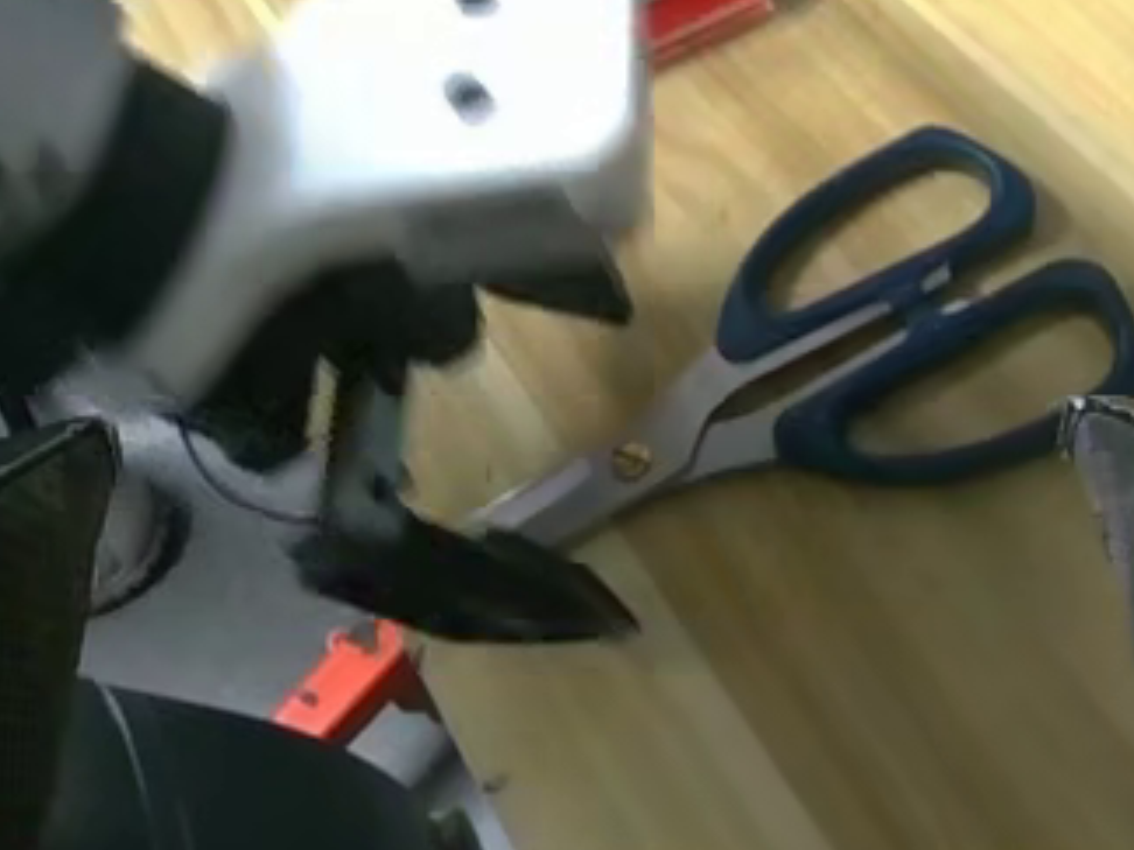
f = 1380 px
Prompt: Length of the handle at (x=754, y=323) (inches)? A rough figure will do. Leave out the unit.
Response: 3

